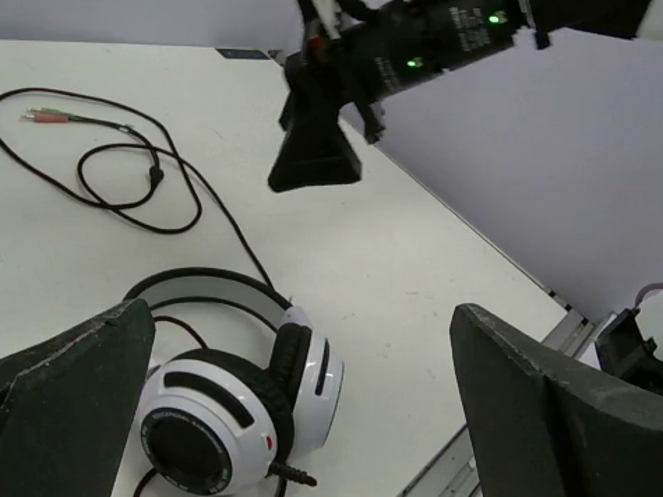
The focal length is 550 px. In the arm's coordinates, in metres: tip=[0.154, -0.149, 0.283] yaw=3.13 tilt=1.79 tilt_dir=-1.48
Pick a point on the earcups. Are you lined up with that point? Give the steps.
Earcups: pixel (232, 408)
Going straight down, the gripper lands: below the picture
Error right in the picture: about 0.024 m
Error up in the picture: about 0.096 m
Picture right, in the arm's axes = (cos(yaw), sin(yaw)) = (cos(3.13), sin(3.13)) = (-1.000, 0.012)
Picture up, in the arm's axes = (-sin(yaw), cos(yaw)) = (-0.012, -1.000)
Move = error right * picture right + error up * picture up = 0.024 * (-1.000, 0.012) + 0.096 * (-0.012, -1.000) = (-0.025, -0.096) m
Goal = tip + move = (0.154, -0.149) + (-0.025, -0.096) = (0.129, -0.245) m
Distance to move = sqrt((-0.025)^2 + (-0.096)^2) = 0.099 m
Lined up (within 0.02 m)? 0.099 >= 0.02, so no
